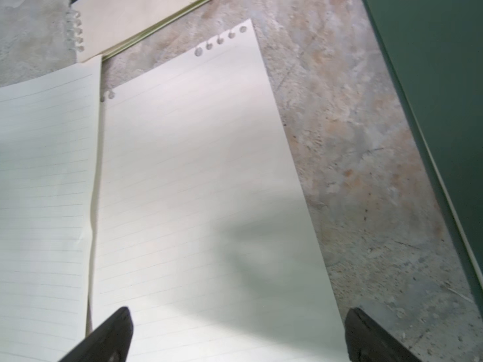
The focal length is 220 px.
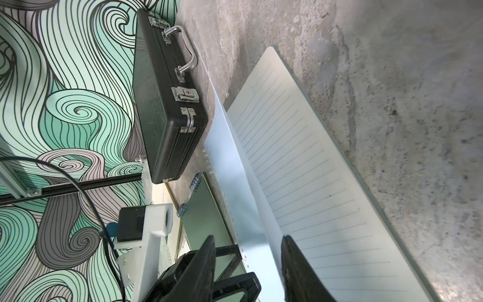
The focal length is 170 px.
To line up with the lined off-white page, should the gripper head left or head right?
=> Right
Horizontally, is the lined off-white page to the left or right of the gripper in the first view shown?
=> Left
